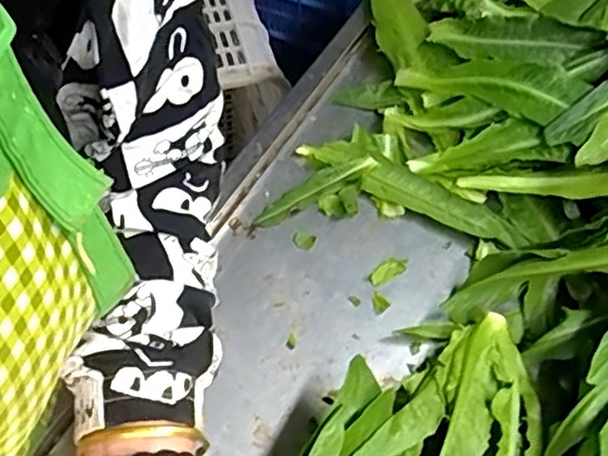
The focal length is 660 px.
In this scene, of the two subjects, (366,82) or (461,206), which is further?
(366,82)

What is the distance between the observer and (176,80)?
33.3 centimetres

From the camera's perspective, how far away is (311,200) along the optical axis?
54.1 centimetres

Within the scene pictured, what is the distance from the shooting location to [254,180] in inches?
21.38

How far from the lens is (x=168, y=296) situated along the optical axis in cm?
32.9

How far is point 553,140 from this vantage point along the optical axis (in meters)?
0.515

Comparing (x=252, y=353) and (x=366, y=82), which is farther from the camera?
(x=366, y=82)

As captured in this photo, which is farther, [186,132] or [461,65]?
[461,65]

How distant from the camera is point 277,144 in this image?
559mm

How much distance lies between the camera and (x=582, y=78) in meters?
0.523

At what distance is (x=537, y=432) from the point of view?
433 mm

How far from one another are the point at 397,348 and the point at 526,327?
0.095 m

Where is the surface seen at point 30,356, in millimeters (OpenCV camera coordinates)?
(-89, 42, 208)

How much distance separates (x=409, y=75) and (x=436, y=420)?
0.310 m

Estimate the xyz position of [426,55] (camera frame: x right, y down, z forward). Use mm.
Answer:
(105, -150, 589)

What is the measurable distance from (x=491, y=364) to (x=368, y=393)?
0.090 m

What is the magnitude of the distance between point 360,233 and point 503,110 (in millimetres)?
147

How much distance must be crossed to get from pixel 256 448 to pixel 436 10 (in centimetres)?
42.7

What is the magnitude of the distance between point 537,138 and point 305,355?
244mm

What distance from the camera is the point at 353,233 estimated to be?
20.92 inches

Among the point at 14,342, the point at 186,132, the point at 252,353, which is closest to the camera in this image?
the point at 14,342

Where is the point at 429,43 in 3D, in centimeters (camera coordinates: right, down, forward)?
(10.8, -16.2, 59.0)

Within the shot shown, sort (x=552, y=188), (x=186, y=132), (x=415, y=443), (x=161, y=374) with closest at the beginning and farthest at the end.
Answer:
1. (x=161, y=374)
2. (x=186, y=132)
3. (x=415, y=443)
4. (x=552, y=188)
